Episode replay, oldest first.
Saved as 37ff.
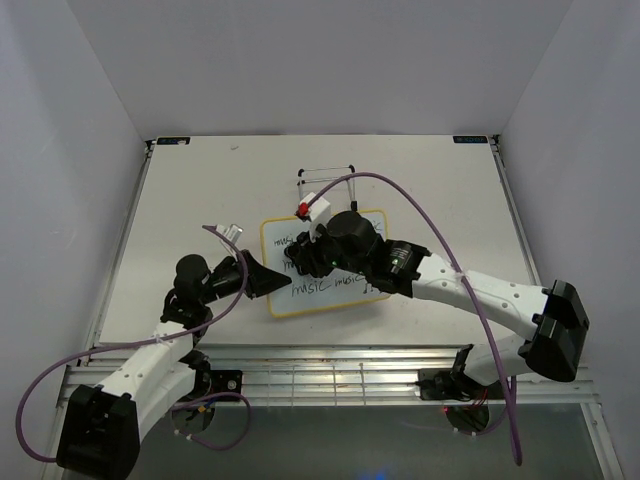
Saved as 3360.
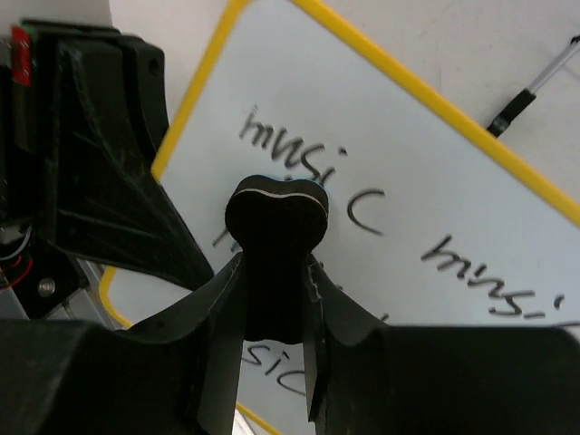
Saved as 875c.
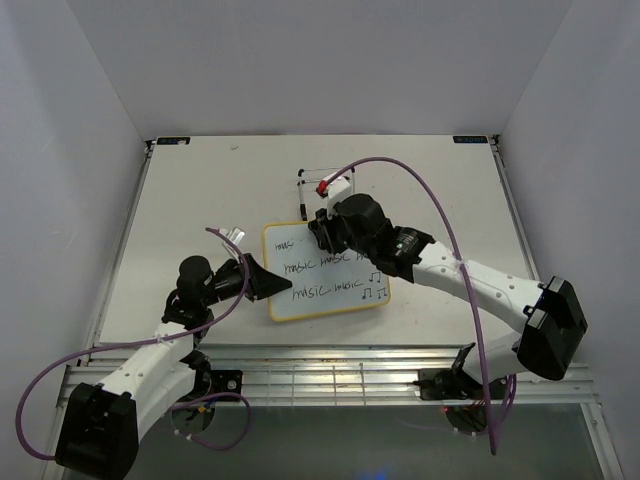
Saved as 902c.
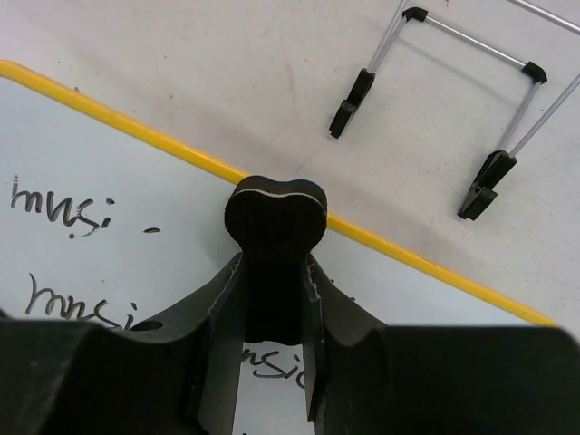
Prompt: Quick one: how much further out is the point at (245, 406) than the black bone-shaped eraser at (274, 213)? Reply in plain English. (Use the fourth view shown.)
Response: Taking the black bone-shaped eraser at (274, 213) as the reference, the point at (245, 406) is farther away by 58 mm.

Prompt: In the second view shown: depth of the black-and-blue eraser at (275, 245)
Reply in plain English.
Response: The distance from the camera to the black-and-blue eraser at (275, 245) comes out to 136 mm.

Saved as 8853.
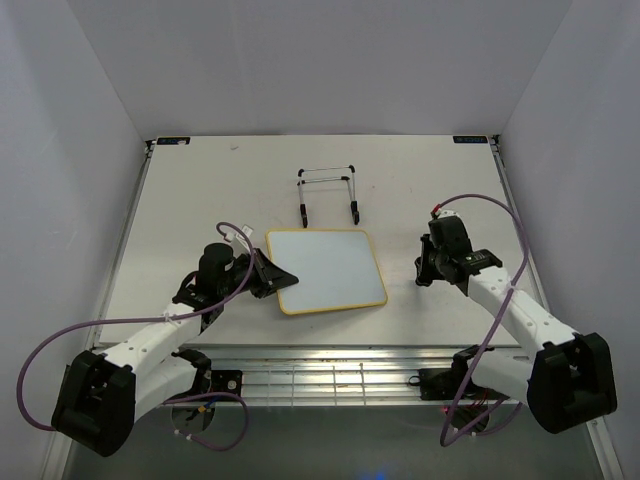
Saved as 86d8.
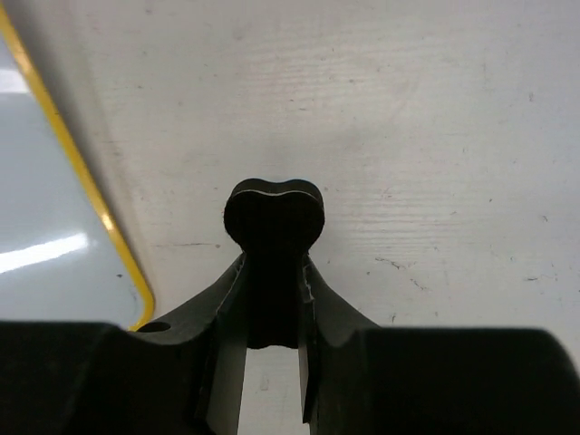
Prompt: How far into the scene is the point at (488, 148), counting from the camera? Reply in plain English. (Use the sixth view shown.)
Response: The range from the camera to the point at (488, 148) is 190 mm.

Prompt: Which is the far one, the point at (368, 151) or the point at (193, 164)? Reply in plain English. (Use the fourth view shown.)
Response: Measured from the camera, the farther of the point at (368, 151) and the point at (193, 164) is the point at (368, 151).

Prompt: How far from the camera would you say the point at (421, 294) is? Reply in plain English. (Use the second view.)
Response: The point at (421, 294) is at a depth of 159 mm.

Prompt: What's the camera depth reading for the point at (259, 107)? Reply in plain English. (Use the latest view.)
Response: The camera is separated from the point at (259, 107) by 193 mm.

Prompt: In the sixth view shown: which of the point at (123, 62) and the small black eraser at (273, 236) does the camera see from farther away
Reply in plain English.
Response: Depth comparison of the point at (123, 62) and the small black eraser at (273, 236): the farther is the point at (123, 62).

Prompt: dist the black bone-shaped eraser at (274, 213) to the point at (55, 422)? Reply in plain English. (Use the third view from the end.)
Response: The distance of the black bone-shaped eraser at (274, 213) from the point at (55, 422) is about 105 mm.

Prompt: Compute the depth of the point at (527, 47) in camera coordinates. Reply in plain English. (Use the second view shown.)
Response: The point at (527, 47) is at a depth of 362 mm.

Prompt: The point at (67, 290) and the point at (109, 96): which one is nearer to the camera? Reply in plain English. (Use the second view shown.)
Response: In the depth comparison of the point at (67, 290) and the point at (109, 96), the closer one is the point at (109, 96).

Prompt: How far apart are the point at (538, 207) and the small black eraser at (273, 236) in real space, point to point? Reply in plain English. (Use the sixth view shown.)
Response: In the real scene, the point at (538, 207) and the small black eraser at (273, 236) are separated by 158 mm, point to point.

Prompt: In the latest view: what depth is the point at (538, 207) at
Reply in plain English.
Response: The point at (538, 207) has a depth from the camera of 197 mm.

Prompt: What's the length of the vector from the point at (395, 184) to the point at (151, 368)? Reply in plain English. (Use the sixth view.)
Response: Measured point to point, the point at (395, 184) and the point at (151, 368) are 175 mm apart.

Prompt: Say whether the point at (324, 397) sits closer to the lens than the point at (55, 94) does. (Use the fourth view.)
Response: yes

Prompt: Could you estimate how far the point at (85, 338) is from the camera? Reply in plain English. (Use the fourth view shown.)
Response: The estimated depth of the point at (85, 338) from the camera is 33 mm.

